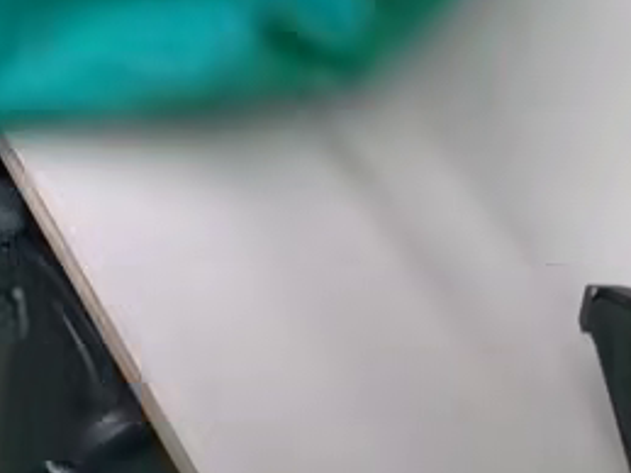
- Say how far the surface at (629, 340) is from the surface at (135, 301). Measure in centimetres. Answer in JSON.
- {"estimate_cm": 6.5}
- Please estimate how far the surface at (183, 286) lies from the surface at (381, 57). Measure in centimetres. Answer in JSON.
- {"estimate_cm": 4.3}
- Range to the surface at (493, 169) in centimetres? Answer in JSON.
- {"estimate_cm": 13.5}
- How far off is the surface at (629, 340) from whoever took this picture in centimetres? Answer in JSON.
- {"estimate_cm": 10.2}
- Is the surface at (183, 286) at less than 7 cm from the camera? Answer in JSON.
- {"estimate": false}
- Tell me the distance from the viewpoint to the surface at (520, 293). Measure in centimetres. Answer in JSON.
- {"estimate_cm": 13.2}
